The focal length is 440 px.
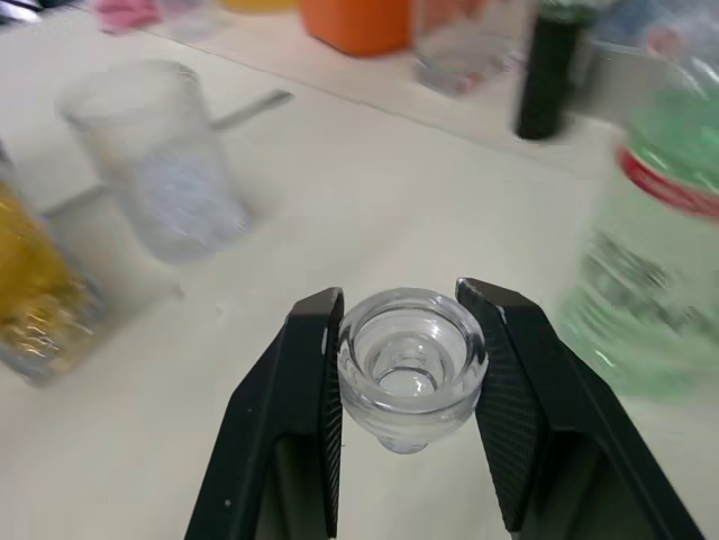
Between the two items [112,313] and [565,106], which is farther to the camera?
[565,106]

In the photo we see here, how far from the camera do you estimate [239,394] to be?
2.58 inches

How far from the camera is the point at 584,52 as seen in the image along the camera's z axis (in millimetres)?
286

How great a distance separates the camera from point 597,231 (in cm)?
16.9

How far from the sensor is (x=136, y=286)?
0.258 m

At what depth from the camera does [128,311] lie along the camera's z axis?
0.804 ft

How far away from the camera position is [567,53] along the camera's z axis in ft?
0.911

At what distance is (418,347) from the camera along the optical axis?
90mm

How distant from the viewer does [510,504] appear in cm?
6.9

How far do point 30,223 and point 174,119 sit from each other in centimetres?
8.3

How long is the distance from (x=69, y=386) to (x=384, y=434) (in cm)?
20.2

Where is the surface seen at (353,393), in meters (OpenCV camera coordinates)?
(-0.001, 0.022, 0.077)

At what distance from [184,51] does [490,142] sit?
39.3 centimetres

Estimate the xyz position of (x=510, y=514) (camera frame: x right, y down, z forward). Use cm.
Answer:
(2.4, 3.9, 6.9)

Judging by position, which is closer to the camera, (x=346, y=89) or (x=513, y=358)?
(x=513, y=358)

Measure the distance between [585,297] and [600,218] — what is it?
34 millimetres

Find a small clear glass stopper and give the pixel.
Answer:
(409, 365)

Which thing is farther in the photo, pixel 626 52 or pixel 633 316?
pixel 626 52
